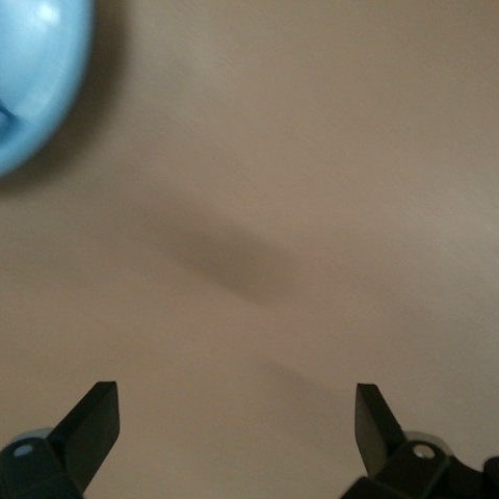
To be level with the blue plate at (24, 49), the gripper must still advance 71 mm.
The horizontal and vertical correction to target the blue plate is 121 mm to the left and 169 mm up.
